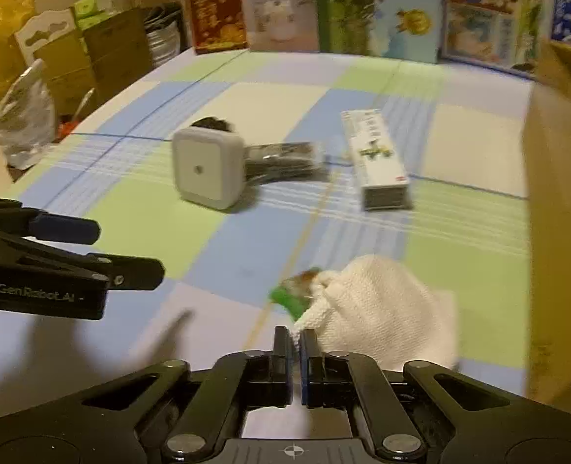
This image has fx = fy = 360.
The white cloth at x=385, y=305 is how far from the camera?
15.4 cm
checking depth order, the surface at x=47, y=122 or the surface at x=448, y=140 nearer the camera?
the surface at x=448, y=140
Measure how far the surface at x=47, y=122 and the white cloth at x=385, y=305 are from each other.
123.7 cm
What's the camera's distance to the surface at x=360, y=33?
53.9 cm
